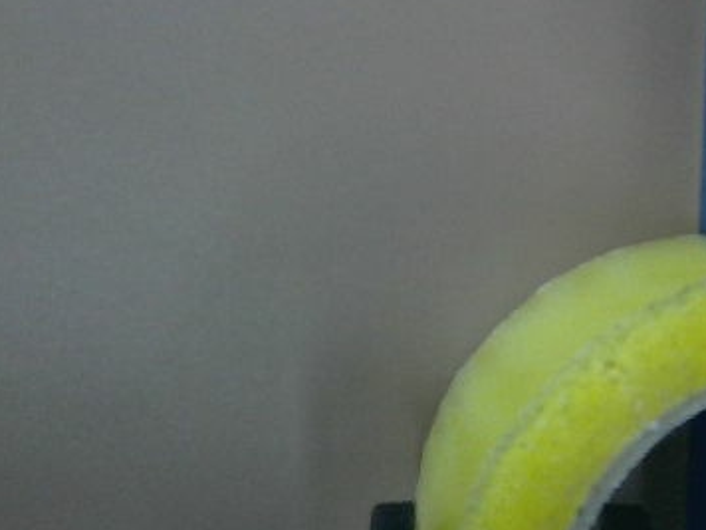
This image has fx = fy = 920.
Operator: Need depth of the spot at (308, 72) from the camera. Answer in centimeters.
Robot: 17.1 centimeters
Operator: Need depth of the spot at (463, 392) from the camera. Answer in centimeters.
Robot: 16.5 centimeters
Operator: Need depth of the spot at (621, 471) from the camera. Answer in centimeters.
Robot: 12.7 centimeters
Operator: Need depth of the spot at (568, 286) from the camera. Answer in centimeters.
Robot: 16.6 centimeters
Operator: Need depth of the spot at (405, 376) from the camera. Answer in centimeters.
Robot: 17.6 centimeters
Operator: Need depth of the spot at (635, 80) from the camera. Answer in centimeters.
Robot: 17.0 centimeters
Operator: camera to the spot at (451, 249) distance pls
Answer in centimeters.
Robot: 17.3 centimeters
